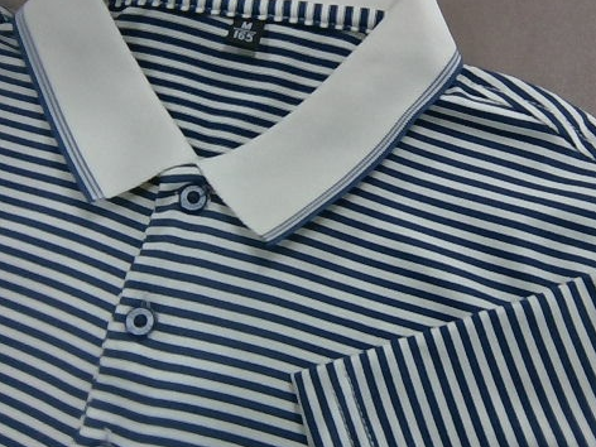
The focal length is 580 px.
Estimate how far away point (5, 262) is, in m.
0.227
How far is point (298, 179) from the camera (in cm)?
22.9
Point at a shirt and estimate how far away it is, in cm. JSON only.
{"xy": [274, 239], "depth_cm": 21.8}
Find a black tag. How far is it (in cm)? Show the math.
Location: (245, 30)
Edge pixels: (229, 29), (260, 36)
Size in pixels = √((260 - 229)² + (36 - 29)²) = 32 px
True size ≈ 1.4 cm
Distance = focal length · true size / size in pixels = 580 · 1.4 / 32 = 25.4 cm
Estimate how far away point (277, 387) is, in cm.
21.2
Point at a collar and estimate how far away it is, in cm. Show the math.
Location: (119, 138)
Edge pixels: (36, 80), (417, 114)
Size in pixels = √((417 - 36)² + (114 - 80)²) = 383 px
True size ≈ 15.9 cm
Distance = focal length · true size / size in pixels = 580 · 15.9 / 383 = 24.1 cm
